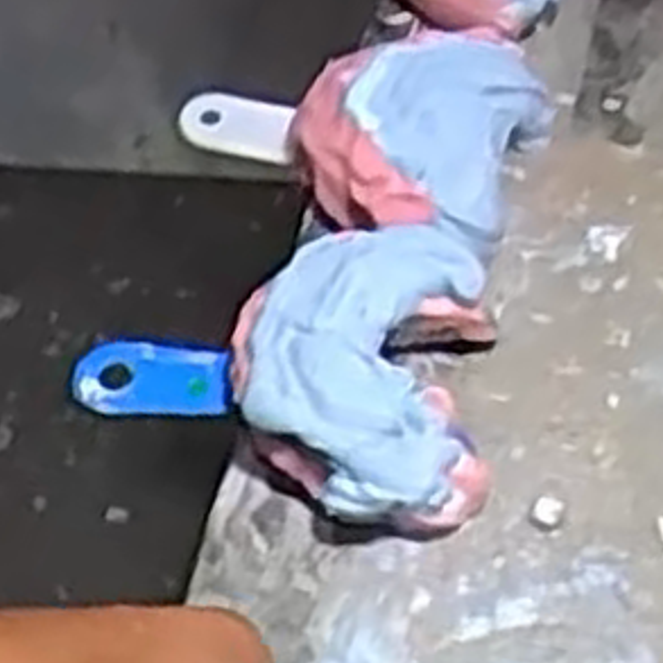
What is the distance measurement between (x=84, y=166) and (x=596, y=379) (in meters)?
1.297

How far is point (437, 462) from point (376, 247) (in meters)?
0.059

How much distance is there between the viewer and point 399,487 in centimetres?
38.5

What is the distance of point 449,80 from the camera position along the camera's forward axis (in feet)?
1.445

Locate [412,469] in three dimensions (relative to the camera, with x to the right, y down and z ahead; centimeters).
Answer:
(1.9, 3.3, 38.6)

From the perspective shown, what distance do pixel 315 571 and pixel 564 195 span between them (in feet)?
0.423

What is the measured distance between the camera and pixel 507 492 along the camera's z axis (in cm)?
40.4

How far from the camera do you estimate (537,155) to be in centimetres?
45.9

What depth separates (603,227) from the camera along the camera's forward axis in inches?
17.50

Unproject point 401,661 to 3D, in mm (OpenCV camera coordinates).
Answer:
(17, 78, 384)

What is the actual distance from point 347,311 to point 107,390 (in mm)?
74

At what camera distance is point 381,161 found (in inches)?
17.05

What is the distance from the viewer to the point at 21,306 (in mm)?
1533

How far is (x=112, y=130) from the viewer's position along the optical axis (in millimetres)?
1656

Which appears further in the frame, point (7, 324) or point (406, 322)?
point (7, 324)

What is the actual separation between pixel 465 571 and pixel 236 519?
0.059 m

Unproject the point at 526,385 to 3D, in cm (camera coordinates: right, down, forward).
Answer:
(5.0, 1.4, 42.0)

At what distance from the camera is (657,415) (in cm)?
41.3

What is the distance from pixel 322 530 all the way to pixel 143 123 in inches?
49.63
